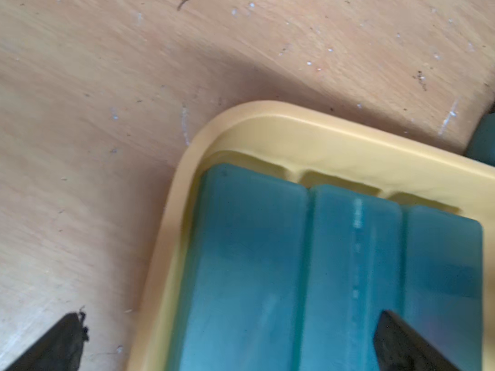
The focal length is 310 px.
Left or right: where is the cases @ (250, 256) relative to the jaws?
Answer: right
Moving forward 15 cm along where it's aimed, does the hand stay short of the cases @ (250, 256)? (yes/no)
Answer: no
